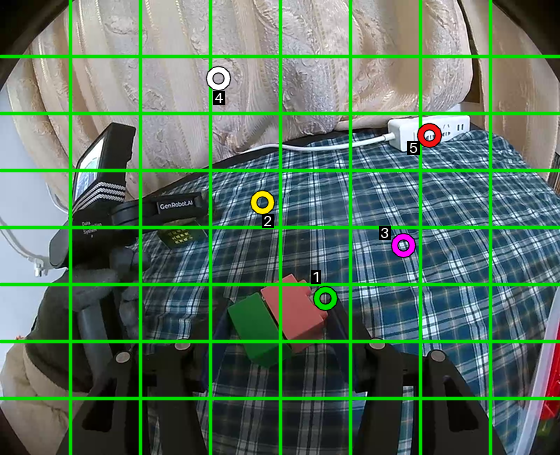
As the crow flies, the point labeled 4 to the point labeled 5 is 37 centimetres.
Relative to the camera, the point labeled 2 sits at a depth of 27 centimetres.
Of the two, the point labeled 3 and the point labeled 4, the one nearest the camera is the point labeled 3.
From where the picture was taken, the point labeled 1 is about 15 centimetres away.
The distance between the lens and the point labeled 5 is 24 centimetres.
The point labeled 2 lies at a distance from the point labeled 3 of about 17 centimetres.
